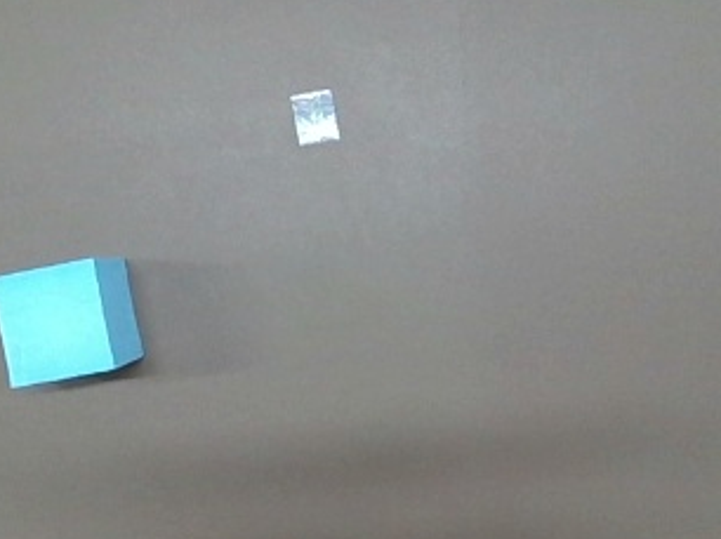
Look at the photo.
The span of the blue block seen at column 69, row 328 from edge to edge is 74 mm.
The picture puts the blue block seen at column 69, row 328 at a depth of 500 mm.
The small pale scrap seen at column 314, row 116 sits 544 mm from the camera.
